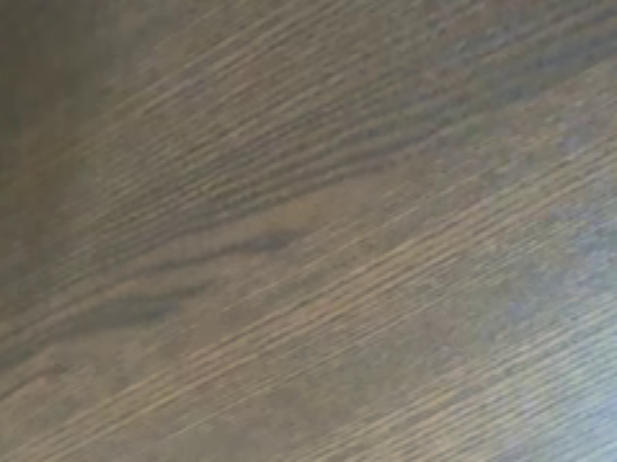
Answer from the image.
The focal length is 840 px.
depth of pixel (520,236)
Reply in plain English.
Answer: Pixel (520,236) sits 11.2 inches from the camera.
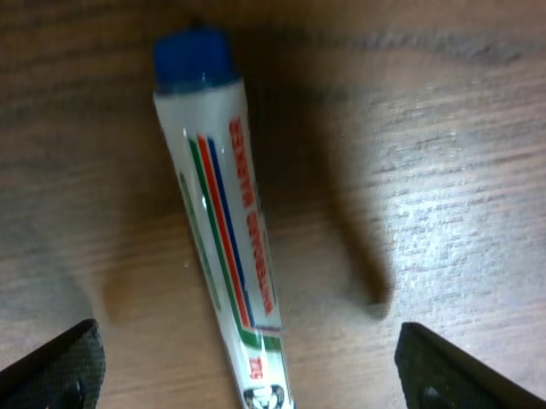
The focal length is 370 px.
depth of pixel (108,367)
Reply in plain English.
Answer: Pixel (108,367) sits 4.2 inches from the camera.
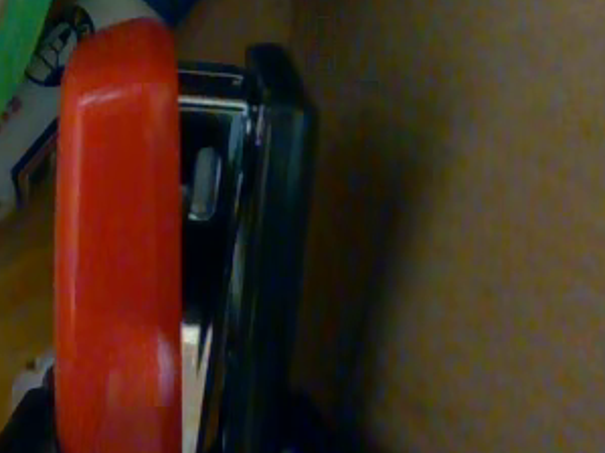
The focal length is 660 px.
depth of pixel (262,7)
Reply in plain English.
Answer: Pixel (262,7) sits 4.5 inches from the camera.
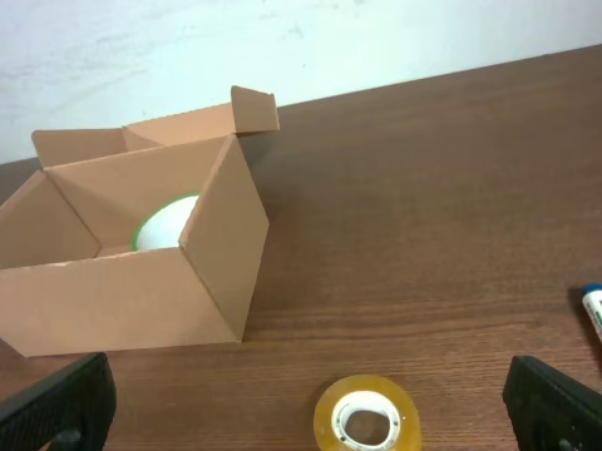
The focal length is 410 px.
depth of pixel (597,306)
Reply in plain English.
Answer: Pixel (597,306) sits 9.2 inches from the camera.
